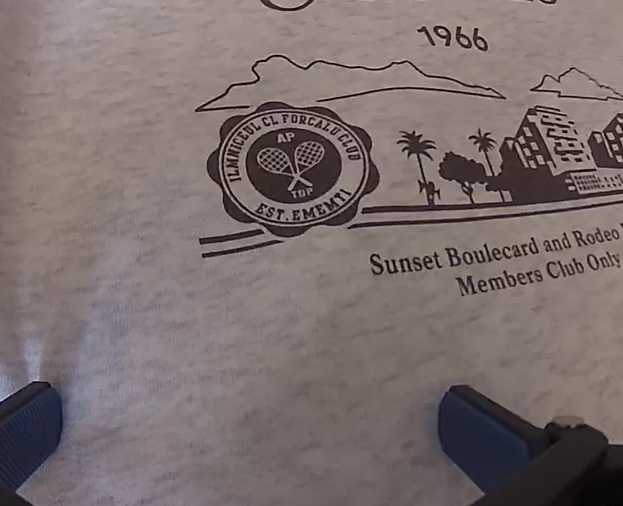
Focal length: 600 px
<question>Could you figure out which of the spot at pixel (355, 64) and the spot at pixel (25, 221) is farther away?</question>
<answer>the spot at pixel (355, 64)</answer>
<question>Nearer to camera: the spot at pixel (570, 243), or the spot at pixel (12, 417)?</question>
<answer>the spot at pixel (12, 417)</answer>
<question>Estimate the distance from the camera to the spot at pixel (110, 398).</question>
<answer>12.9 cm</answer>
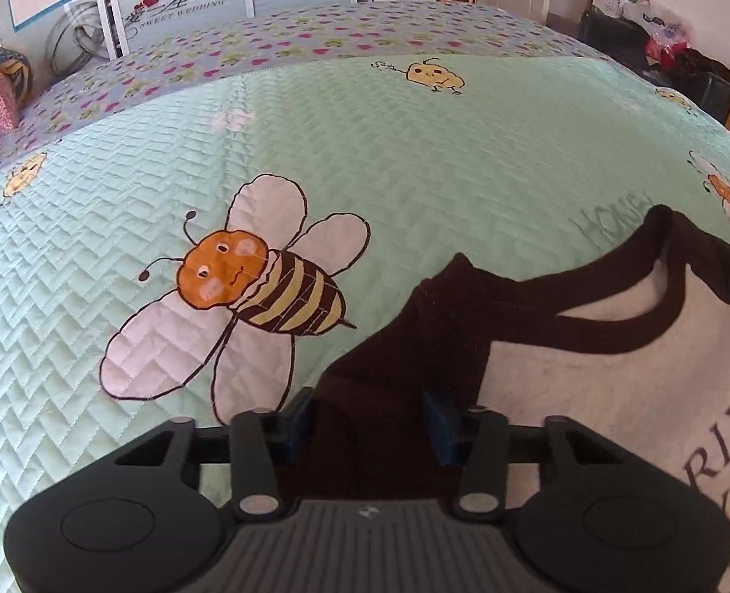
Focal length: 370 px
<question>Could you figure out which of the spot at pixel (159, 23) and the spot at pixel (443, 221) is farther away?</question>
<answer>the spot at pixel (159, 23)</answer>
<question>Nearer to camera: the spot at pixel (308, 16), or the spot at pixel (261, 341)?</question>
<answer>the spot at pixel (261, 341)</answer>
<question>Estimate the distance from the camera to the spot at pixel (111, 151).</question>
<answer>32.6 cm</answer>
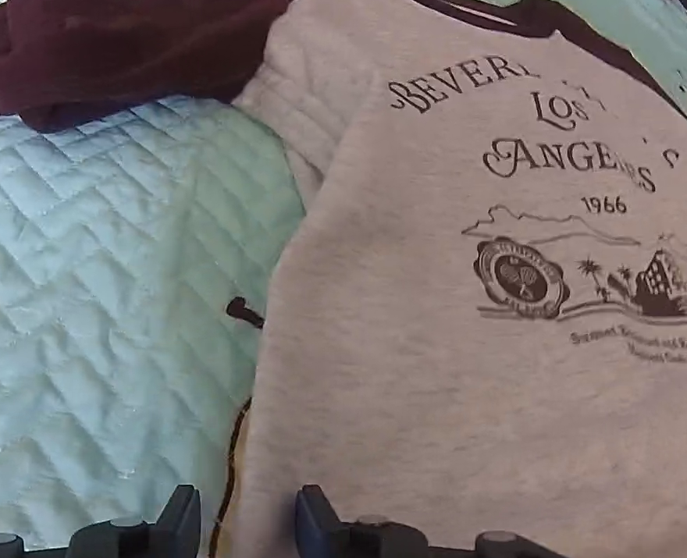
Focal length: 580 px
<question>Could you figure out which of the spot at pixel (176, 180) and the spot at pixel (564, 22) is farther away?</question>
<answer>the spot at pixel (564, 22)</answer>
<question>Nearer to camera: the spot at pixel (370, 50), or the spot at pixel (442, 186)?</question>
<answer>the spot at pixel (442, 186)</answer>
<question>Estimate the distance from the camera to the spot at pixel (380, 121).</question>
<answer>26.7 cm</answer>
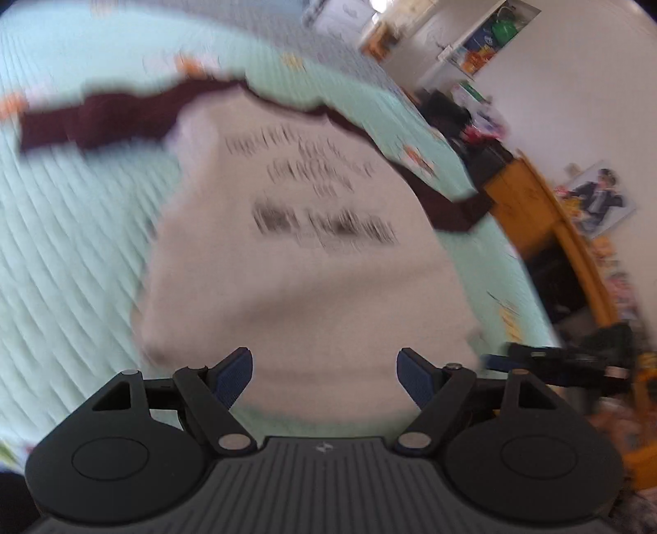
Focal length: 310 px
<question>Could you figure out which of the spot at pixel (512, 256) and the spot at pixel (63, 250) is farther away?</question>
<answer>the spot at pixel (512, 256)</answer>
<question>Nearer to camera: the spot at pixel (83, 153), or the spot at pixel (274, 160)?</question>
<answer>the spot at pixel (83, 153)</answer>
<question>Estimate the distance from the camera to the spot at pixel (67, 306).</question>
<answer>16.4 cm</answer>
